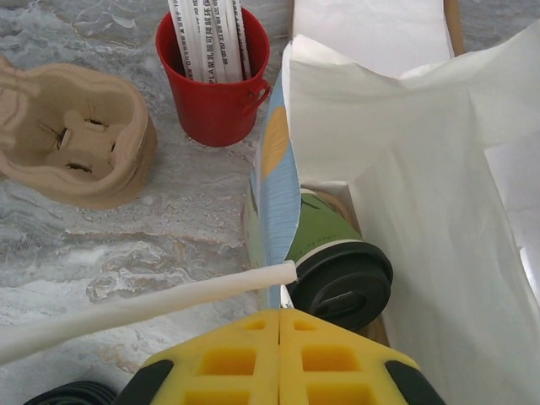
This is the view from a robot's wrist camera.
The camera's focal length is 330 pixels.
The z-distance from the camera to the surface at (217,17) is 291 millimeters.
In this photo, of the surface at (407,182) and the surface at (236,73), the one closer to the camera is the surface at (407,182).
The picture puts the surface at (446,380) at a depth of 223 millimeters.
